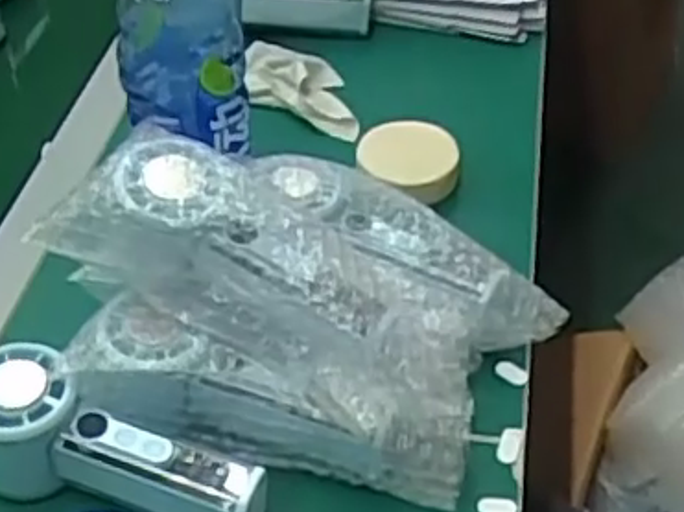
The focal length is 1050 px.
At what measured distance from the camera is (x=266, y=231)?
0.49m

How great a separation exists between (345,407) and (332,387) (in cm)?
1.3

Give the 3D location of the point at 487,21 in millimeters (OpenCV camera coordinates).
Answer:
(110, -178, 807)

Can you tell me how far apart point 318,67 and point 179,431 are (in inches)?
13.96

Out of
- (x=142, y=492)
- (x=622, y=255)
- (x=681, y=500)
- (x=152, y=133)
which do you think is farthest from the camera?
(x=622, y=255)

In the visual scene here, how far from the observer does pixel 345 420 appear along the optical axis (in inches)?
19.26

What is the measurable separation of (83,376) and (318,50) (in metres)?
0.40

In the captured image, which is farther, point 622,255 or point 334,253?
point 622,255

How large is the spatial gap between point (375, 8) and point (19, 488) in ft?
1.58

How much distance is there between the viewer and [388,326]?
485 millimetres

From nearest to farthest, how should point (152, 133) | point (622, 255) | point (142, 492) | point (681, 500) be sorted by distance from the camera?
point (142, 492) < point (152, 133) < point (681, 500) < point (622, 255)

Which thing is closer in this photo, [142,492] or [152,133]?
[142,492]

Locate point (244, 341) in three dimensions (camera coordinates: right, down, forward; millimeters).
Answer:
(-47, 42, 507)

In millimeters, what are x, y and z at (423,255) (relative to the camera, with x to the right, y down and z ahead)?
(43, -1, 572)

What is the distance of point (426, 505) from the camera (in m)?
0.51

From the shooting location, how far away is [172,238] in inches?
19.30

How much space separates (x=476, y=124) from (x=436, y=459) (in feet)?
1.07

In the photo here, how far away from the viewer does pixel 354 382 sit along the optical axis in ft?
1.60

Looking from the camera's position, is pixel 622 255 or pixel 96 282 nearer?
pixel 96 282

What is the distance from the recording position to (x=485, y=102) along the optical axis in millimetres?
771

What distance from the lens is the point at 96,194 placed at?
490 millimetres

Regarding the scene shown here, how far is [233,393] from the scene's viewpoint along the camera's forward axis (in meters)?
0.51
